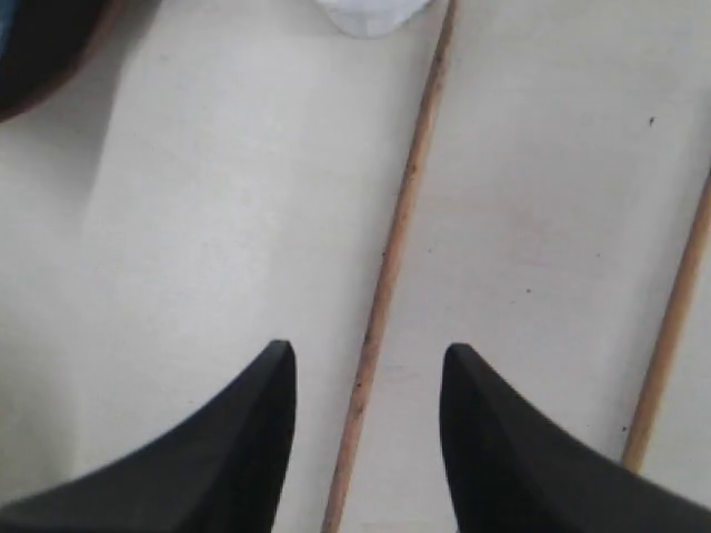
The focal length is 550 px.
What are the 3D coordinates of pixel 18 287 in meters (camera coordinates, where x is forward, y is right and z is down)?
(0.213, -0.129, 0.016)

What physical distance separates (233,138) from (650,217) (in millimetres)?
156

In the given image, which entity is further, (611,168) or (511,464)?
(611,168)

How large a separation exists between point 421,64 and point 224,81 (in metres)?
0.071

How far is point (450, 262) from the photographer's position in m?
0.207

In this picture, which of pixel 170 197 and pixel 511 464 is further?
pixel 170 197

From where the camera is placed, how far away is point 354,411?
21.6 centimetres

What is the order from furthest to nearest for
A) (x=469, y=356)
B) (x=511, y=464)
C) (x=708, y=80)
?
(x=708, y=80) → (x=469, y=356) → (x=511, y=464)

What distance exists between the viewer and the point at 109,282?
0.212m

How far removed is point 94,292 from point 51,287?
0.017 metres

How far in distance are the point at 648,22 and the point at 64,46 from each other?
201mm

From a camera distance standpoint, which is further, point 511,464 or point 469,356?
point 469,356

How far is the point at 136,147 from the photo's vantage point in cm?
20.3

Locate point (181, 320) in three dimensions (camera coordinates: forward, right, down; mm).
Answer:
(213, -67, 29)

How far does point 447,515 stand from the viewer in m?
0.222

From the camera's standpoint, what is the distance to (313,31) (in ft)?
0.643

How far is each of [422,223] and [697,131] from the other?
0.338ft

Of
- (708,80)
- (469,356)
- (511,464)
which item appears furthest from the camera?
(708,80)

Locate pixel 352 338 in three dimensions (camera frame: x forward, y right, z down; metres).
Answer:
(0.212, -0.001, 0.036)

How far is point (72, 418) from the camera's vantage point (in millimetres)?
221

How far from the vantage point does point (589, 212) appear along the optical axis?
0.665ft

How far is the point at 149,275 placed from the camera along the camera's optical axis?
211 millimetres

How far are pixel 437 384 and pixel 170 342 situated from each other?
0.105m
